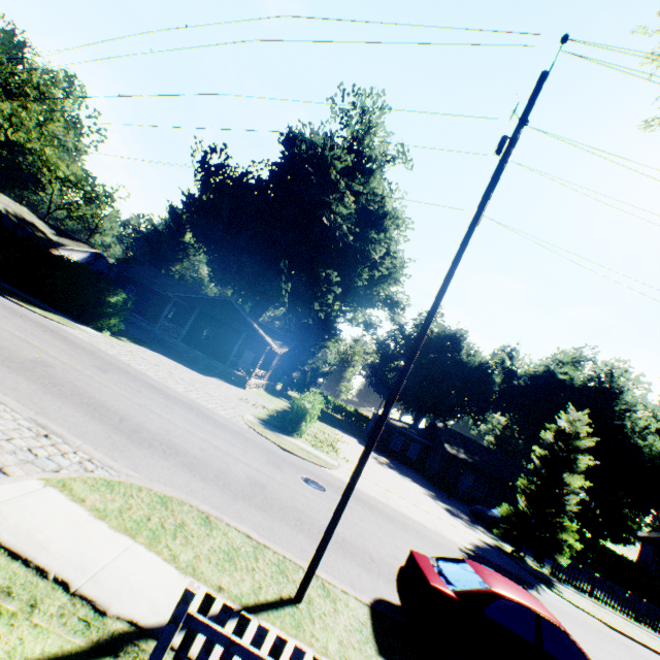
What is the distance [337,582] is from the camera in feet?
23.2

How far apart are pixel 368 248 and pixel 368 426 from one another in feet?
85.7

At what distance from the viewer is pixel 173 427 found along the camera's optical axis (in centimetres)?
1106

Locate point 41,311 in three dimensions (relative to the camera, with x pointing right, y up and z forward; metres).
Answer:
(-15.54, 0.97, 17.80)

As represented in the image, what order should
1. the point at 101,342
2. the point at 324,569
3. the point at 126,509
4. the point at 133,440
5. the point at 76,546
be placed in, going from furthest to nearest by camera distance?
the point at 101,342, the point at 133,440, the point at 324,569, the point at 126,509, the point at 76,546

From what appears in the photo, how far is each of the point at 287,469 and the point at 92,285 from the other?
59.3 ft

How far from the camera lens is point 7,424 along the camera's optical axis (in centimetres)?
650

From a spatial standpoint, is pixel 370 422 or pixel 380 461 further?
pixel 370 422

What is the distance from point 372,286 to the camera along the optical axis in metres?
47.7

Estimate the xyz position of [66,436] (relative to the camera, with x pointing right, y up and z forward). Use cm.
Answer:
(-573, -232, 718)

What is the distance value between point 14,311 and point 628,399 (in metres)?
51.7

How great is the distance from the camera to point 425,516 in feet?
54.9

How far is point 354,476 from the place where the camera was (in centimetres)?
594

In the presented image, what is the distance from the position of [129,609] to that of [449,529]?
16.4 metres

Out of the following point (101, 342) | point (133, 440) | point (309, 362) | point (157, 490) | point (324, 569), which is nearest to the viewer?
point (157, 490)

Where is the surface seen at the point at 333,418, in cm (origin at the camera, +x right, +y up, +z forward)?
(53, -1290, 4828)

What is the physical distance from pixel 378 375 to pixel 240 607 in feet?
184

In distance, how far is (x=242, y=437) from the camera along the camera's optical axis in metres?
14.1

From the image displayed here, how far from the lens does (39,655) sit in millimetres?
3199

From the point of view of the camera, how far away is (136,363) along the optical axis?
17453 mm

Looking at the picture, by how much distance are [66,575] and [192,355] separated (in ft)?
88.3

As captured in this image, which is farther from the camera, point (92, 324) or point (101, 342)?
point (92, 324)

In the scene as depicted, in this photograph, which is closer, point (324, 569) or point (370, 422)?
point (324, 569)
